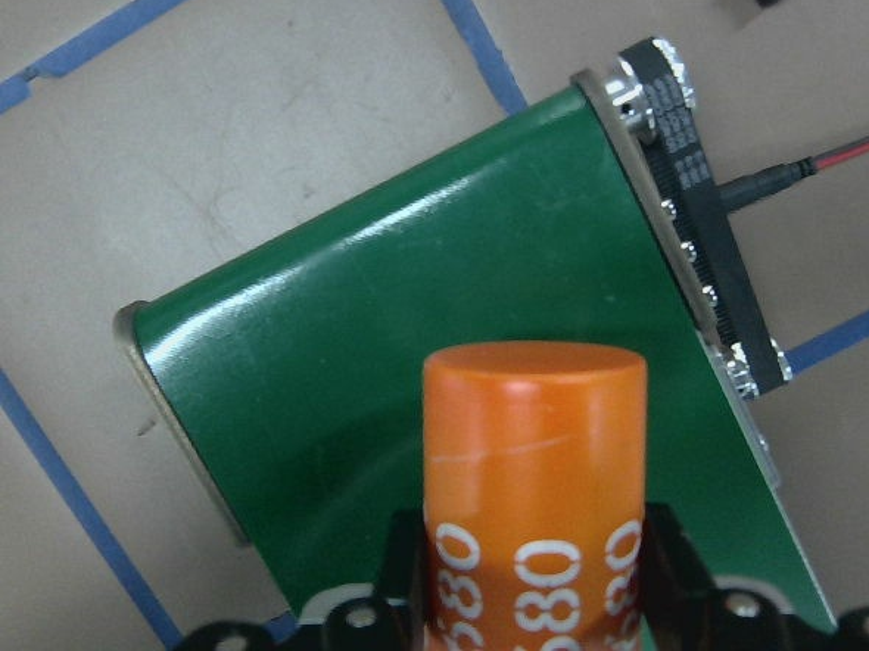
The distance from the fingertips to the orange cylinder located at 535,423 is 4.6 cm.
